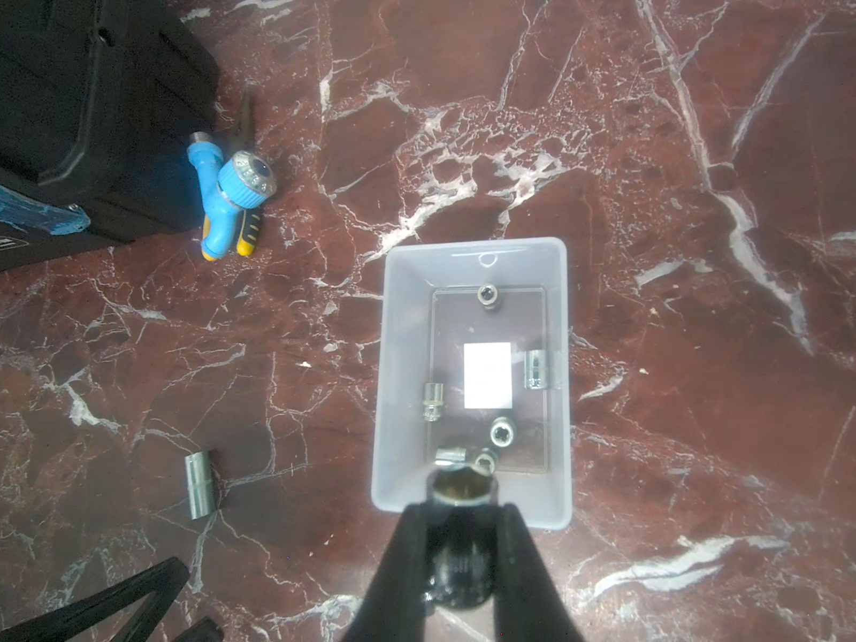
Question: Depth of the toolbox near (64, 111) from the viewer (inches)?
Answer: Approximately 9.5 inches.

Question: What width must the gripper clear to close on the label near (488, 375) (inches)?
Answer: Something like 1.4 inches.

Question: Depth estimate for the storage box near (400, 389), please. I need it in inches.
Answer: The storage box near (400, 389) sits about 9.3 inches away.

